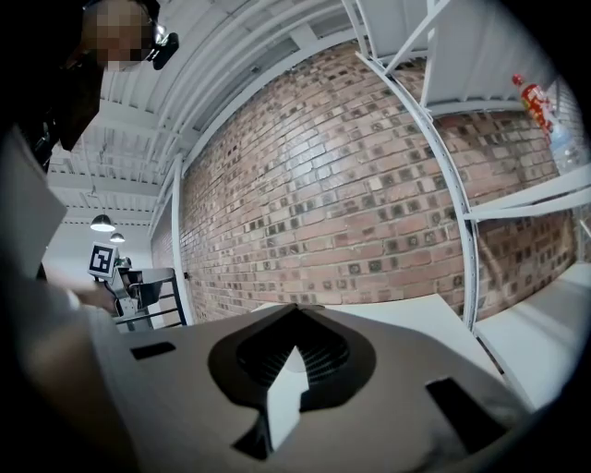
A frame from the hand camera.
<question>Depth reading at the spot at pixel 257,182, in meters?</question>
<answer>0.802m</answer>
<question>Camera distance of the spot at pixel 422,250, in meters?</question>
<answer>0.394m</answer>
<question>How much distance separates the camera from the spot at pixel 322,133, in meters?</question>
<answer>0.581m</answer>
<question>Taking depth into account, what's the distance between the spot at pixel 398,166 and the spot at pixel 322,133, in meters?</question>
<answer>0.381m</answer>
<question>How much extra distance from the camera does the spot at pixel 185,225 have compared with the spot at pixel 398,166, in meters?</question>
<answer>1.086m</answer>
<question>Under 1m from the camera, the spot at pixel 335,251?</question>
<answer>Yes</answer>
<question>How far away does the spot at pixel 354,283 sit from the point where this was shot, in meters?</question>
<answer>0.521m</answer>
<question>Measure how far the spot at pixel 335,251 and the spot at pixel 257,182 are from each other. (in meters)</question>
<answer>0.608m</answer>
